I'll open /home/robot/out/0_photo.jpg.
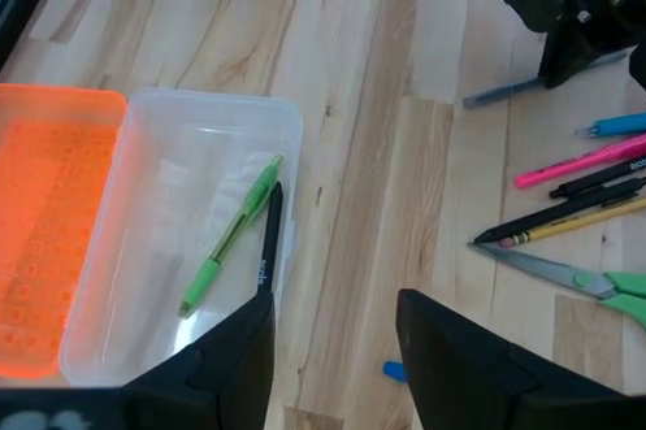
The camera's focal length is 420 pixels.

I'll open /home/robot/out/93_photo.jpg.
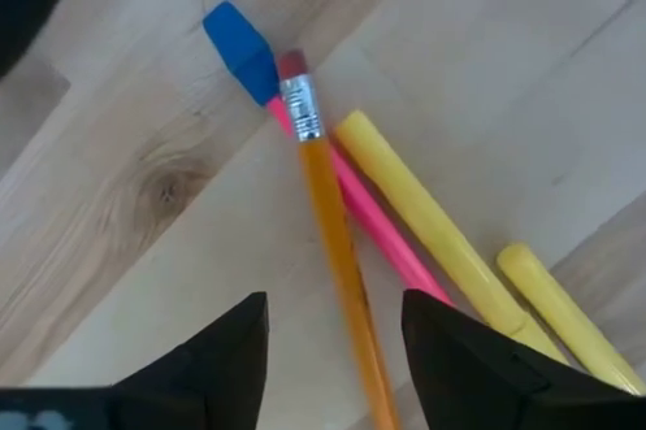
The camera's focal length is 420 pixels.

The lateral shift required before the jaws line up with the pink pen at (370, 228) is 9 mm right.
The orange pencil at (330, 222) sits 23 mm from the gripper's fingertips.
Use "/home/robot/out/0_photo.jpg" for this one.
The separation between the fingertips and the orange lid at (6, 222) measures 324 mm.
